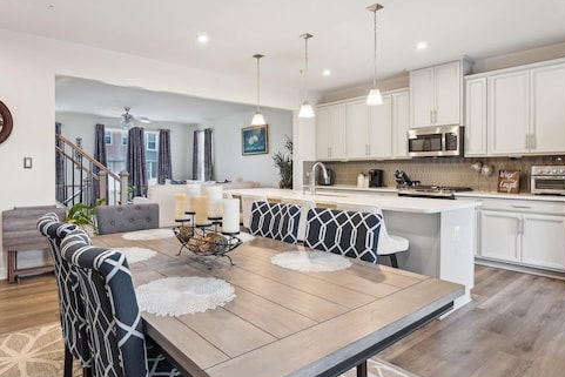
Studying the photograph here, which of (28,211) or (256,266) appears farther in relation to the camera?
(28,211)

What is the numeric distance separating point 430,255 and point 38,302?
3319mm

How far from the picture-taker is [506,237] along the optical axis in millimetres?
4350

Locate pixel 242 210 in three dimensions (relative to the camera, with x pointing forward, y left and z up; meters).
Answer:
(4.65, 0.51, -0.27)

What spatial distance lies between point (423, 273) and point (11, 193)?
13.4 ft

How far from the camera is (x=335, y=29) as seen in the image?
374cm

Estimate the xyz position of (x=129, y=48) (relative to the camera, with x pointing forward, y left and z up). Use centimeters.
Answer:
(418, 181, 166)

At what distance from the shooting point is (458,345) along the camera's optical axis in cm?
259

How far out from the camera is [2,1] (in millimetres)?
2958

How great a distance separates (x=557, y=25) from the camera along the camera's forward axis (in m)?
3.72

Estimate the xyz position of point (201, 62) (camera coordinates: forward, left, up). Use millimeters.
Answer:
(4788, 1091, 1685)

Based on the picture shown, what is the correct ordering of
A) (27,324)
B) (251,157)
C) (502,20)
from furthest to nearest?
1. (251,157)
2. (502,20)
3. (27,324)

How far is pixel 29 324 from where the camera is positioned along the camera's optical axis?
8.79 feet

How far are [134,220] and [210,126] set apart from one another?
24.6ft

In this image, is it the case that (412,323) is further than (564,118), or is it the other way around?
(564,118)

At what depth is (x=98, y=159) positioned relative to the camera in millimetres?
9371

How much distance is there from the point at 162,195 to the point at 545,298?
5.00 m

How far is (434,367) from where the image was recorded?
7.59ft

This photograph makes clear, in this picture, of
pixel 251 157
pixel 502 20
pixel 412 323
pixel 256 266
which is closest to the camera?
pixel 412 323

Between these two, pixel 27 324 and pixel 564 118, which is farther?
pixel 564 118

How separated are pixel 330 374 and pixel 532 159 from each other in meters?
4.71

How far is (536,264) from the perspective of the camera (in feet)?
13.7

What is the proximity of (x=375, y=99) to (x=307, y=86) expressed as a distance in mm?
3006
